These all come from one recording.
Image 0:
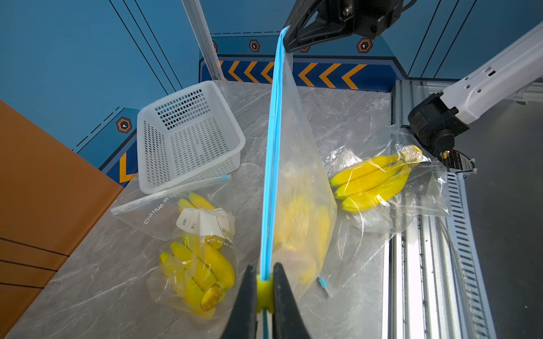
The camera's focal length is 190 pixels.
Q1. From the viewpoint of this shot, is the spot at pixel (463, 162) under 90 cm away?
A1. Yes.

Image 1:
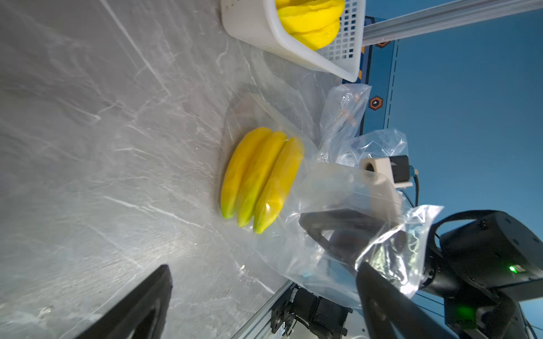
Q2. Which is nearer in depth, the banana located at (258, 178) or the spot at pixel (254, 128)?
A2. The banana located at (258, 178).

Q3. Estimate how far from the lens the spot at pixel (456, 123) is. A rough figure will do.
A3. About 56 cm.

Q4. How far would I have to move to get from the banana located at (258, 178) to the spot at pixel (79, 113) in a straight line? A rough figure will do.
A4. About 18 cm.

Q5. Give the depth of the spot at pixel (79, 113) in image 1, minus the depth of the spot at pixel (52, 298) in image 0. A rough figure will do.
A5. -27 cm.

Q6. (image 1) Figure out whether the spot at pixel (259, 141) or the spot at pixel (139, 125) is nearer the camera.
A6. The spot at pixel (139, 125).

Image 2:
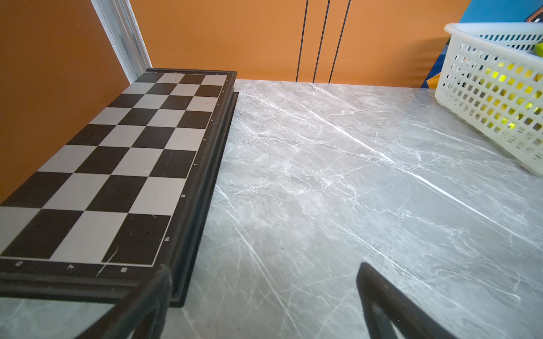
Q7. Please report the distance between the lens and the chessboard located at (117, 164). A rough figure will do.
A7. About 18 cm.

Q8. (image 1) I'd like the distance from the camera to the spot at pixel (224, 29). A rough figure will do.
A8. About 26 cm.

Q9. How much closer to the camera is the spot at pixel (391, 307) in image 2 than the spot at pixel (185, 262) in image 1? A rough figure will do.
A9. 18 cm.

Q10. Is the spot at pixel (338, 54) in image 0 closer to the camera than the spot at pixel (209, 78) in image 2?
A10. No.

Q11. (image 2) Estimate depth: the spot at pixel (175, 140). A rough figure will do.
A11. About 21 cm.

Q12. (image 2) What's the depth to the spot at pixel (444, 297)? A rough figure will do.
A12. About 15 cm.

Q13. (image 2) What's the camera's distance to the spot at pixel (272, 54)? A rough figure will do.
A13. About 39 cm.

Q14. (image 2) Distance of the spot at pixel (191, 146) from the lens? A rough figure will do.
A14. About 21 cm.

